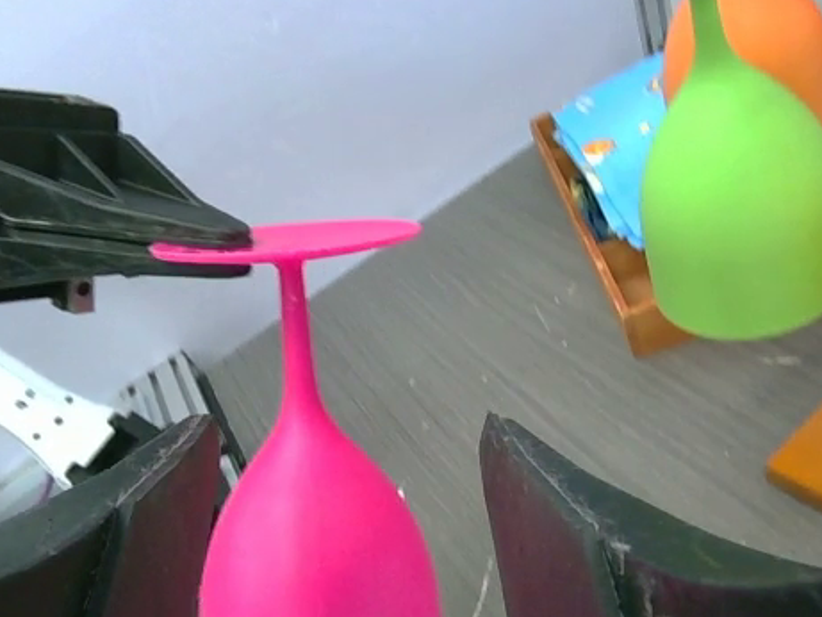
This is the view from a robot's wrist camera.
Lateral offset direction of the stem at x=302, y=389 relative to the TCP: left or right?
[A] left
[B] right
[A] left
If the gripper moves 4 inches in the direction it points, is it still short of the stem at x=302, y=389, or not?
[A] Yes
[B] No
[B] No
